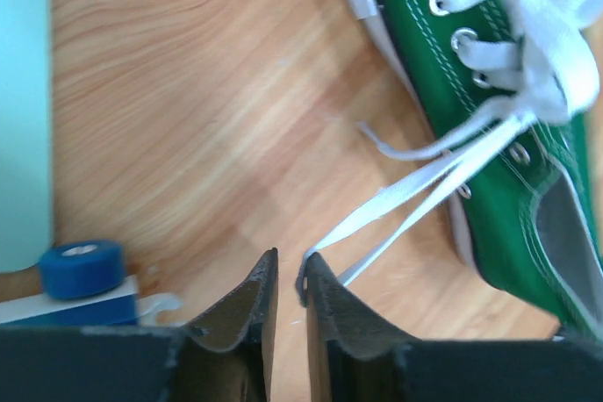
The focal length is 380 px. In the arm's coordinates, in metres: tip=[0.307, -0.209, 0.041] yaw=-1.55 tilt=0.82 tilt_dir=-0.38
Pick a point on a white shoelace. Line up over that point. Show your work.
White shoelace: at (543, 68)
Where the gripper would land: (264, 240)
Error right in the picture ≈ 0.094 m
Error up in the picture ≈ 0.076 m
Picture right, in the arm's axes = (cos(yaw), sin(yaw)) = (cos(-1.55), sin(-1.55)) = (0.021, -1.000)
Picture up, in the arm's axes = (-sin(yaw), cos(yaw)) = (1.000, 0.021)
Move = error right × picture right + error up × picture up = 0.094 × (0.021, -1.000) + 0.076 × (1.000, 0.021) = (0.078, -0.092) m
Target = tip + move = (0.307, -0.209) + (0.078, -0.092) = (0.385, -0.301) m
Length of the move = √(0.078² + (-0.092)²) = 0.121 m
Already lined up (within 0.02 m)? 0.121 ≥ 0.02, so no
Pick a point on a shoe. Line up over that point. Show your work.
Shoe: at (494, 63)
Where the gripper would land: (264, 240)
Error right in the picture ≈ 0.091 m
Error up in the picture ≈ 0.082 m
Picture right, in the arm's axes = (cos(yaw), sin(yaw)) = (cos(-1.55), sin(-1.55)) = (0.021, -1.000)
Picture up, in the arm's axes = (-sin(yaw), cos(yaw)) = (1.000, 0.021)
Move = error right × picture right + error up × picture up = 0.091 × (0.021, -1.000) + 0.082 × (1.000, 0.021) = (0.084, -0.089) m
Target = tip + move = (0.307, -0.209) + (0.084, -0.089) = (0.391, -0.298) m
Length of the move = √(0.084² + (-0.089)²) = 0.122 m
Already lined up (within 0.02 m)? 0.122 ≥ 0.02, so no
